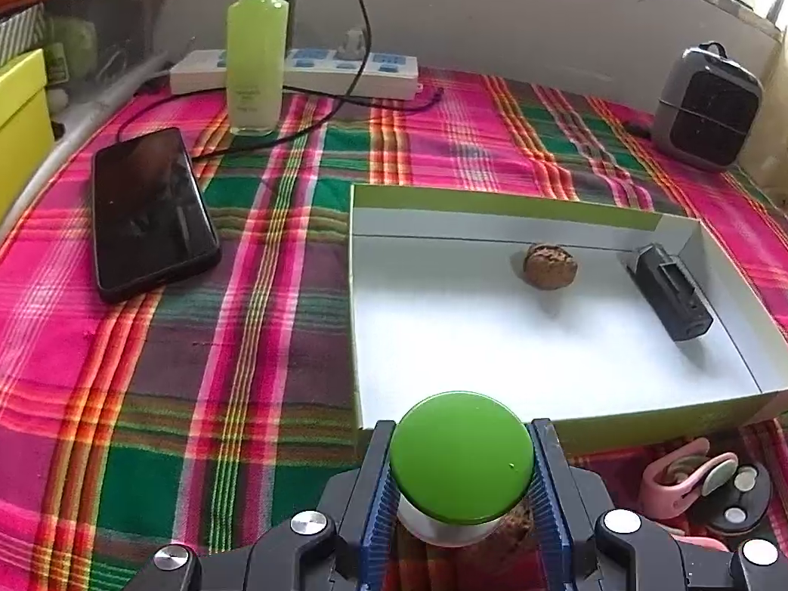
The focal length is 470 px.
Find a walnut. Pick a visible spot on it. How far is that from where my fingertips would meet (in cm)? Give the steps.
Where the fingertips would meet: pixel (461, 435), depth ≈ 13.1 cm
Walnut: pixel (550, 267), depth ≈ 24.4 cm
Ahead = object depth - fingertip depth = 24.4 - 13.1 = 11.3 cm
Right of the fingertips ≈ 4.7 cm
Down from the fingertips ≈ -6.0 cm
Distance = √(ahead² + right² + down²) = √(11.3² + 4.7² + (-6.0)²) = 13.6 cm
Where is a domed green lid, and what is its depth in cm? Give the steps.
Position in the image: (461, 456)
Opposite edges: (390, 458), (532, 458)
Span in the image = 532 - 390 = 142 px
Actual span ≈ 3.2 cm
Depth = focal length · actual span / span in the image = 470 · 3.2 / 142 = 10.6 cm
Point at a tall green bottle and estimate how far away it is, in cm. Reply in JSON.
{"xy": [255, 44], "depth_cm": 27.0}
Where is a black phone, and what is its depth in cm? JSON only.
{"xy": [149, 210], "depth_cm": 22.6}
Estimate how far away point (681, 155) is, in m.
0.457
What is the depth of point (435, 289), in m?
0.242
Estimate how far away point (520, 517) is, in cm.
14.4
